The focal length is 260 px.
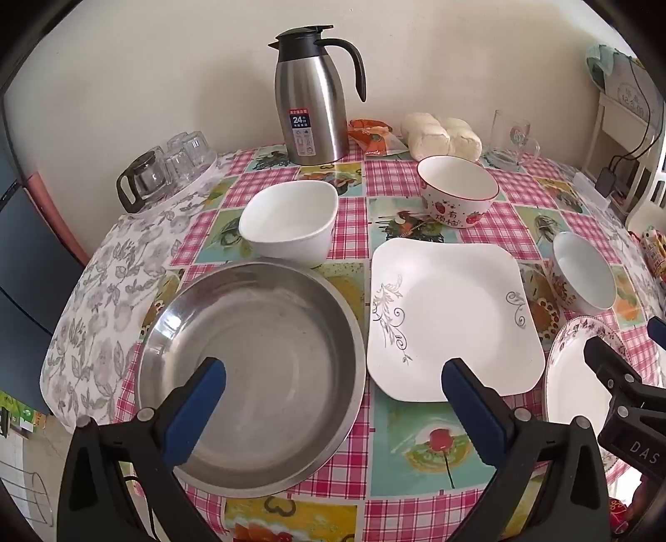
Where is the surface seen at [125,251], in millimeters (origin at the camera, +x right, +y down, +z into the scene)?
(-417, -72, 386)

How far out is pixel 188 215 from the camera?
0.410 meters

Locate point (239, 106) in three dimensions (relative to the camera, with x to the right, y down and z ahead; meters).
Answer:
(-0.226, -0.442, 0.483)

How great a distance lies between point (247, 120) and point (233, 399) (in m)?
0.612

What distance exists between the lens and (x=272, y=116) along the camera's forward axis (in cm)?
50.8

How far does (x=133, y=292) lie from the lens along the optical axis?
1.029 feet

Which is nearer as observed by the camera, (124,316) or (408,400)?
(408,400)

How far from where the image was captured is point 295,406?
20.4cm

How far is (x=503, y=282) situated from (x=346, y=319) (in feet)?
0.578

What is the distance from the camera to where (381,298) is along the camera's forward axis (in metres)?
0.236

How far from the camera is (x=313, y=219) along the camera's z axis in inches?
12.89

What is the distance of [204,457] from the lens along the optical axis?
6.79 inches

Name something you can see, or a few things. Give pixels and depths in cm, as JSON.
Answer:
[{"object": "round steel pan", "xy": [249, 375], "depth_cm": 22.5}, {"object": "square white plate", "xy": [453, 317], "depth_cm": 23.0}]

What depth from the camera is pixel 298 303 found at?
10.26 inches

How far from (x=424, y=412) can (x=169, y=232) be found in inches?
18.56

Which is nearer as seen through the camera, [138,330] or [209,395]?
[209,395]

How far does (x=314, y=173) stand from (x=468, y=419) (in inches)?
17.34

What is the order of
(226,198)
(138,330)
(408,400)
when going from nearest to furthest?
(408,400)
(138,330)
(226,198)
